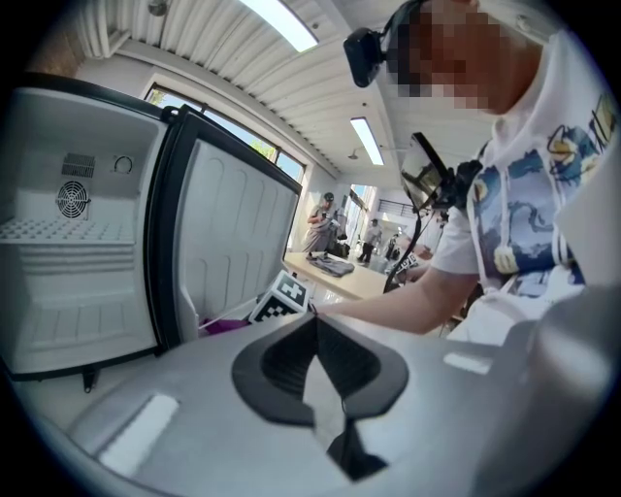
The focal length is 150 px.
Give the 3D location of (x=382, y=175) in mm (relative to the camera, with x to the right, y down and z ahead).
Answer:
(1768, -1732, 3263)

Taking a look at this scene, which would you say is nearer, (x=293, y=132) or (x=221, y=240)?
(x=221, y=240)

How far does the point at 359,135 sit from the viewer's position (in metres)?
1.610

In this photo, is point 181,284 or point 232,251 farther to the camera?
point 232,251

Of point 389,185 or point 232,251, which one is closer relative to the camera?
point 232,251

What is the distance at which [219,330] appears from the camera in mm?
227

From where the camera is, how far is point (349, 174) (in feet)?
12.373

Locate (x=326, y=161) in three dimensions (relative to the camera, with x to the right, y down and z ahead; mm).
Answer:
(368, -2114, 3441)

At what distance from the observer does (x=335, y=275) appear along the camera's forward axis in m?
1.046

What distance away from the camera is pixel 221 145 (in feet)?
0.550

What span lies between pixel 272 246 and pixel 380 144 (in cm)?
278.6

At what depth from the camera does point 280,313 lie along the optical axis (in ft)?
0.654

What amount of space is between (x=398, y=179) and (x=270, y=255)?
363.0 cm

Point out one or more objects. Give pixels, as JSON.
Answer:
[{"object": "fridge", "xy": [68, 271]}]

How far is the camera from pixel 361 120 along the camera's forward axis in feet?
4.379

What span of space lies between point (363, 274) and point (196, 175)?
131.0 cm

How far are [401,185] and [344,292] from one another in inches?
134.23

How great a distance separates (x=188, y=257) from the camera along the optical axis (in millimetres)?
172
